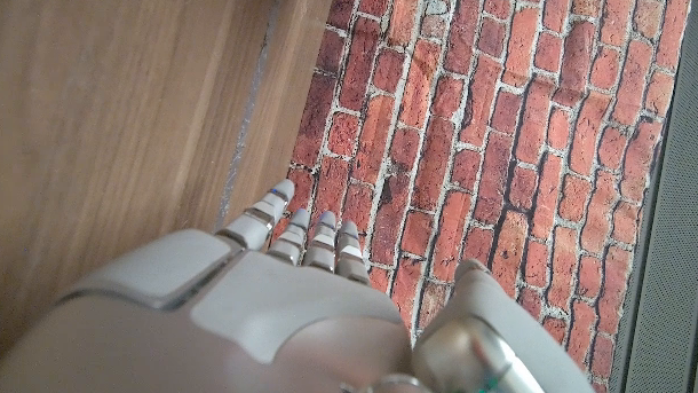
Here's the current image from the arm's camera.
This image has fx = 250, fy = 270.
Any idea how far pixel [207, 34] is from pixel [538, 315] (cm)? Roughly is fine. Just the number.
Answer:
72
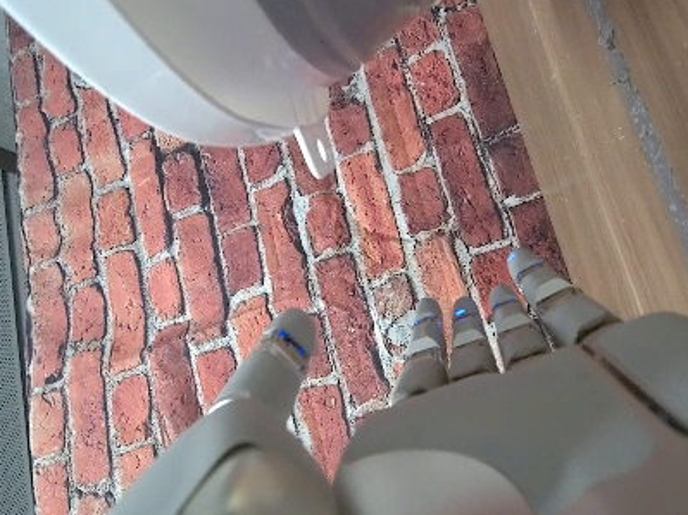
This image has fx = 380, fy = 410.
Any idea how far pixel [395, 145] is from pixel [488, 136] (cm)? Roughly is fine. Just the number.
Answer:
13
